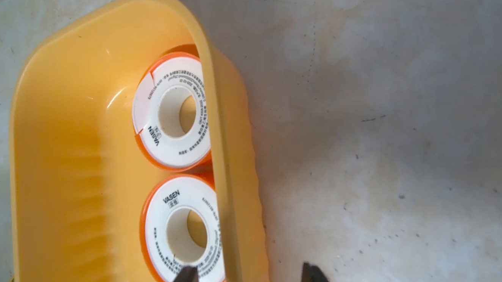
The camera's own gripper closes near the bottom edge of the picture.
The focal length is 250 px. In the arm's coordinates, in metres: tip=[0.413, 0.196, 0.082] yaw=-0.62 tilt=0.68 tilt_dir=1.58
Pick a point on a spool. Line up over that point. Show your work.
Spool: at (185, 228)
Spot straight below the gripper: (288, 231)
Gap right in the picture ≈ -0.068 m
Gap up in the picture ≈ -0.003 m
Picture right, in the arm's axes = (cos(yaw), sin(yaw)) = (cos(-0.62), sin(-0.62)) = (0.814, -0.581)
Picture up, in the arm's axes = (-sin(yaw), cos(yaw)) = (0.581, 0.814)
Move = gap right * picture right + gap up * picture up = -0.068 * (0.814, -0.581) + (-0.003) * (0.581, 0.814) = (-0.057, 0.037) m
New position = tip + move = (0.413, 0.196) + (-0.057, 0.037) = (0.356, 0.233) m
Distance to move = sqrt((-0.057)^2 + 0.037^2) = 0.068 m
Lined up before the move (within 0.02 m)? 0.068 >= 0.02, so no
